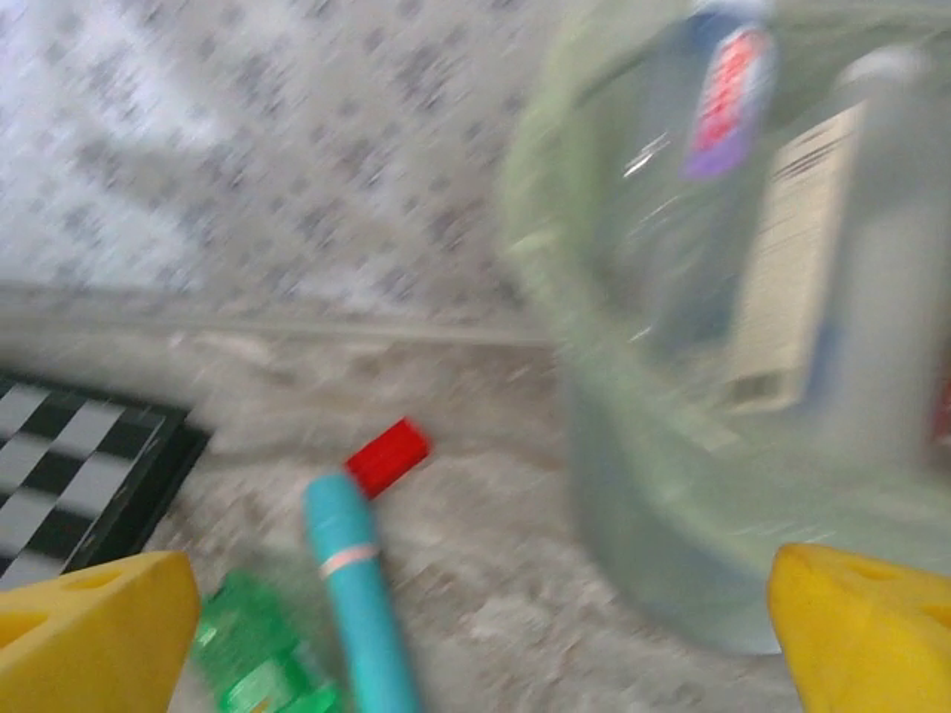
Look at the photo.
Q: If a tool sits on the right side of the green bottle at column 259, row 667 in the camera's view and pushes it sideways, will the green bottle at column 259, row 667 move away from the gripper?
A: yes
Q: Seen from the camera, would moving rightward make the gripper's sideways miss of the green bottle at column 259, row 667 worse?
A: yes
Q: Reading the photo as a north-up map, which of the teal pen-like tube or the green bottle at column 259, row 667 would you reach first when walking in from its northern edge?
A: the teal pen-like tube
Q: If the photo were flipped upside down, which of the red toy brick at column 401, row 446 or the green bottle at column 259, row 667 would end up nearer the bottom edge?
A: the red toy brick
